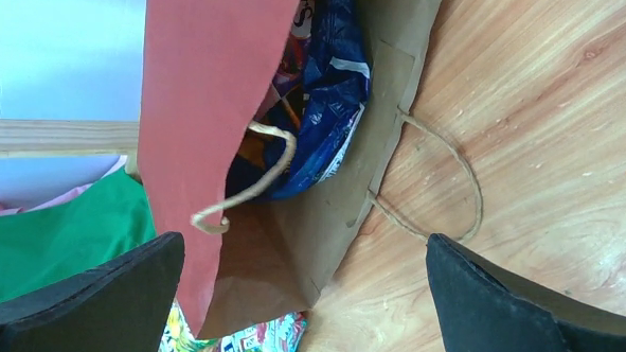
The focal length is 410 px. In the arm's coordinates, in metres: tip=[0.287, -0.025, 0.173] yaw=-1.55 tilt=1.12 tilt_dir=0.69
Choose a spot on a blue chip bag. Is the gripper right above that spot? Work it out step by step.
Blue chip bag: pixel (329, 97)
Where the gripper would land: (521, 208)
Error right in the image ≈ -0.132 m
Error up in the image ≈ 0.078 m
Image right, in the arm's axes = (cos(yaw), sin(yaw)) = (cos(-1.55), sin(-1.55)) = (0.021, -1.000)
Image up, in the arm's axes = (-sin(yaw), cos(yaw)) = (1.000, 0.021)
Move = error right · image right + error up · image up = -0.132 · (0.021, -1.000) + 0.078 · (1.000, 0.021) = (0.075, 0.134) m
Goal = tip + move = (0.287, -0.025) + (0.075, 0.134) = (0.362, 0.109) m
Length of the move = √(0.075² + 0.134²) = 0.154 m
Lined up (within 0.02 m)? 0.154 ≥ 0.02, so no
